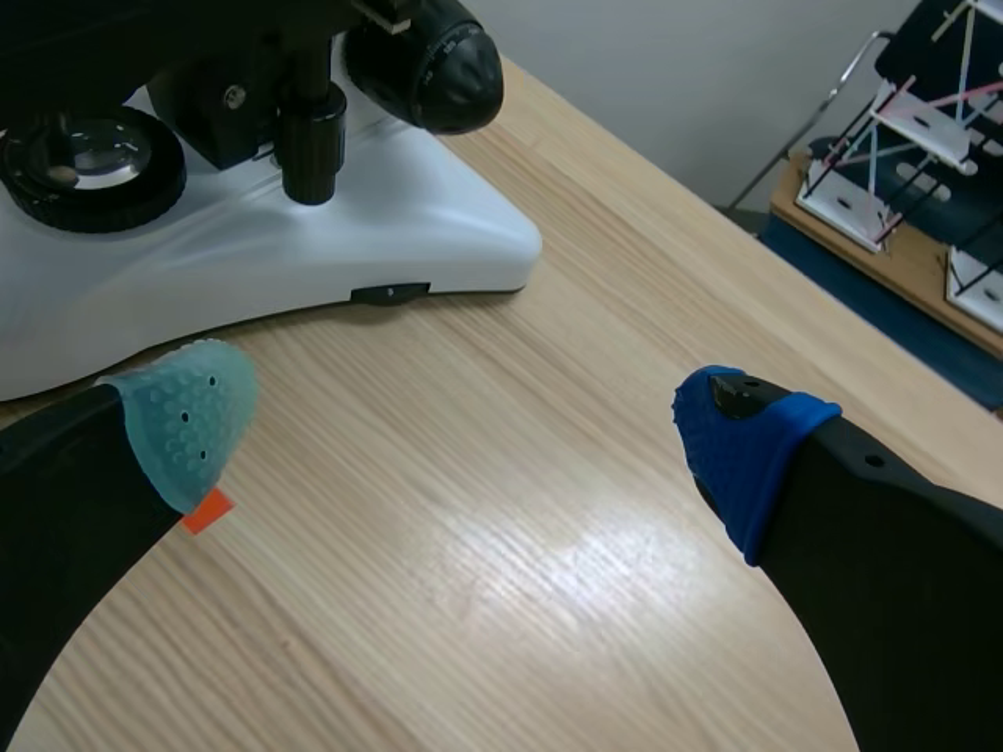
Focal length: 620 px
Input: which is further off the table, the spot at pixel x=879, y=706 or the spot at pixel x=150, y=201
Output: It's the spot at pixel x=879, y=706.
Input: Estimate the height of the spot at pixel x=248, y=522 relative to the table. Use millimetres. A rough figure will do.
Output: Its height is 0 mm.
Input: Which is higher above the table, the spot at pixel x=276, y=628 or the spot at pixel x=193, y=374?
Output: The spot at pixel x=193, y=374 is higher.
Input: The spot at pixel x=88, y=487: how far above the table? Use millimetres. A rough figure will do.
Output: Its height is 195 mm.
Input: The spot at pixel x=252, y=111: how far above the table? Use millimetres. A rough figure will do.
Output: It's 100 mm up.
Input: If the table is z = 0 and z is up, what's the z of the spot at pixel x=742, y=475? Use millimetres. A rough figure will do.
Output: It's 208 mm up.
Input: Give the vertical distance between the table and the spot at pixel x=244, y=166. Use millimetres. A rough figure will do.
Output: Its height is 74 mm.
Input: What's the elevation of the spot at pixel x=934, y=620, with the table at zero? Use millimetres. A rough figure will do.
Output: It's 233 mm up.
